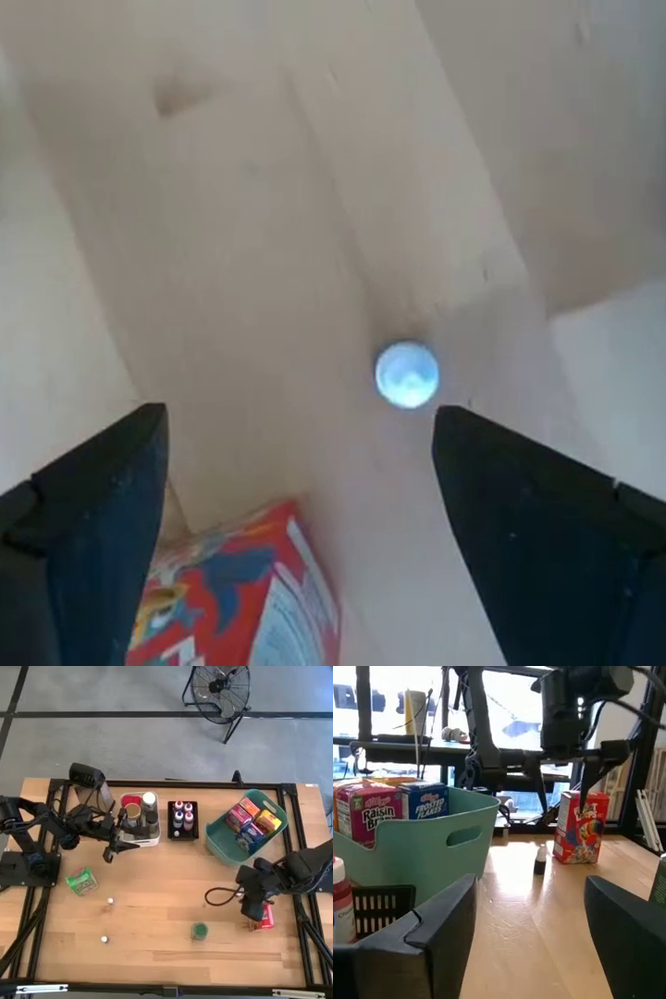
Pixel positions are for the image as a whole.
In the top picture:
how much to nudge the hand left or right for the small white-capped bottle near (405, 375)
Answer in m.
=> 0.033 m to the right
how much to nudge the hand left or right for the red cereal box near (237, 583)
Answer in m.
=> 0.014 m to the left
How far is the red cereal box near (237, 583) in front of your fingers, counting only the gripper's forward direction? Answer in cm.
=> Approx. 2.6 cm
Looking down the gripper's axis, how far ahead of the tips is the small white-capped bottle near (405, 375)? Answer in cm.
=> Approx. 5.7 cm
